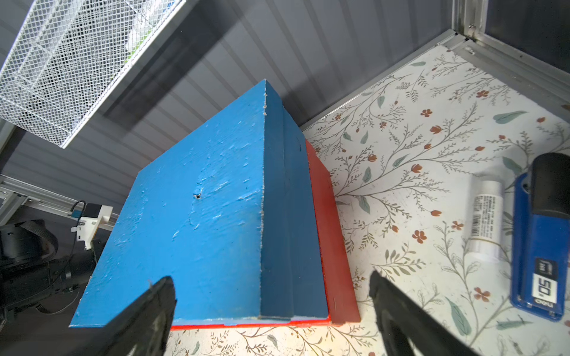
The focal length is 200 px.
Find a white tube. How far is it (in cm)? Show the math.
Position in the image: (484, 244)
Opposite edges: (483, 260), (487, 180)
Span in pixels = √((487 − 483)² + (260 − 180)²) = 80 px
True span ≈ 9.3 cm
Depth = focal length × true span / span in pixels = 200 × 9.3 / 80 = 23.3 cm
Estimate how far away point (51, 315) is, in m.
0.583
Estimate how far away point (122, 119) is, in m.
0.508
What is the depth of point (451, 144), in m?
0.320
